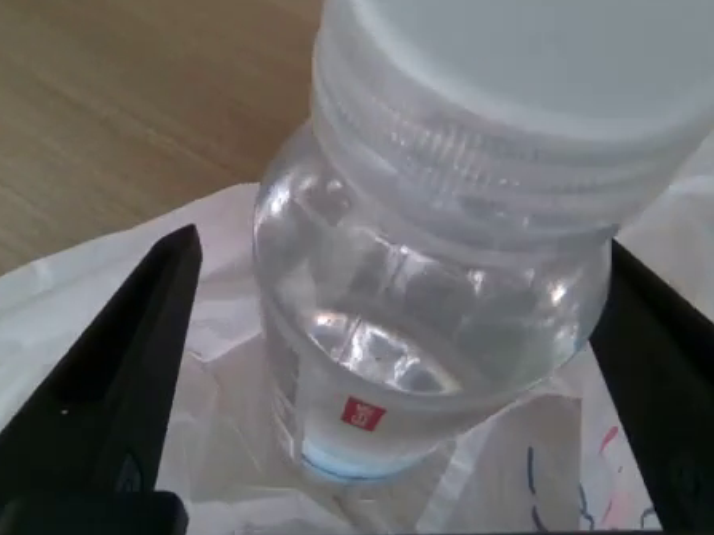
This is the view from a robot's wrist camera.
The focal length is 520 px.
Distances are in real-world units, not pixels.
Measured point to point, the spot at [400, 500] and the spot at [240, 463] are 6.1 centimetres apart.
The distance between the lens and the spot at [317, 503] is 18.9 centimetres.
The depth of the spot at [249, 321] is 21.1 centimetres.
The spot at [558, 510] lies at roughly 20.3 centimetres from the camera.
Relative to the camera, the spot at [246, 302] sits at a depth of 21.2 centimetres.
The distance of the spot at [249, 321] from the spot at [198, 428] is about 4.5 centimetres.
